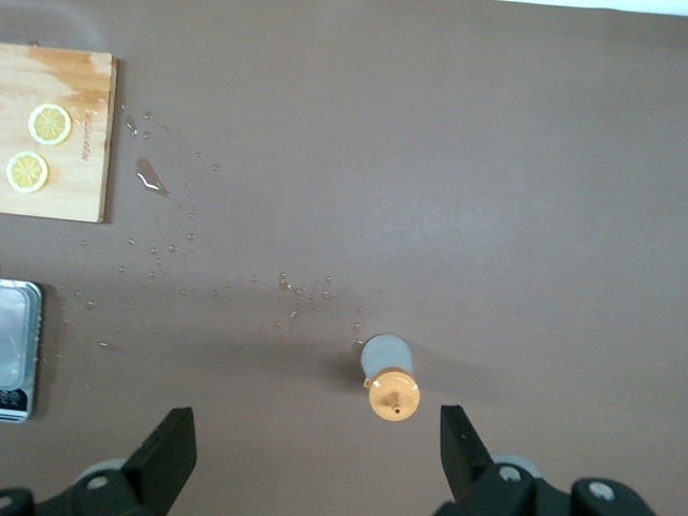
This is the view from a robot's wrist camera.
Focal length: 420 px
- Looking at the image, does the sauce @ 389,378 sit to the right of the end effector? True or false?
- true
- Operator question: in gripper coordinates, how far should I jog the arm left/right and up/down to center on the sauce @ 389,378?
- Go 2.3 in to the right and 3.8 in down.
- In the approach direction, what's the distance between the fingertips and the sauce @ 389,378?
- I'd say 10.2 in.
